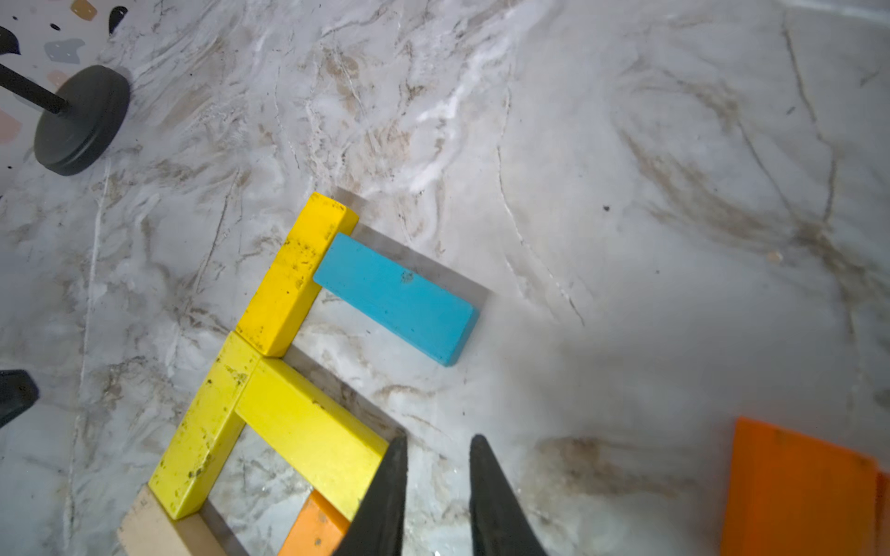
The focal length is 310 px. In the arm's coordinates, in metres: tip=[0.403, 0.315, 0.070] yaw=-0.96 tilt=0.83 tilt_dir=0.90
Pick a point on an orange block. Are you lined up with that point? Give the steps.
Orange block: at (793, 492)
Going straight down, the gripper lands at: (475, 433)
Offset right in the image ≈ 0.103 m
Offset up in the image ≈ -0.010 m
Image right, in the arm's axes = (cos(yaw), sin(yaw)) = (cos(-0.96), sin(-0.96)) = (0.574, -0.819)
Image up, in the arm's axes = (-sin(yaw), cos(yaw)) = (0.819, 0.574)
Move = offset right × image right + offset up × image up = 0.103 × (0.574, -0.819) + (-0.010) × (0.819, 0.574) = (0.051, -0.090) m
Goal = tip + move = (0.403, 0.315) + (0.051, -0.090) = (0.454, 0.225) m
Distance to move = √(0.051² + (-0.090)²) = 0.103 m
Lined up (within 0.02 m)? 0.103 ≥ 0.02, so no
